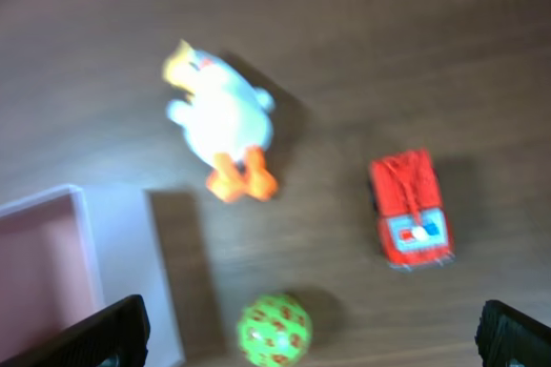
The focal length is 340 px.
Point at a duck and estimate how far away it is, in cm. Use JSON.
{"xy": [222, 117], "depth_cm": 30.3}
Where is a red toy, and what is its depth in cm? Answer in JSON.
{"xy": [413, 230], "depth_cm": 26.0}
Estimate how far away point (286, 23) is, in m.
0.37
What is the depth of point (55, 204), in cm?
33.6
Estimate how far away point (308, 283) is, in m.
0.34
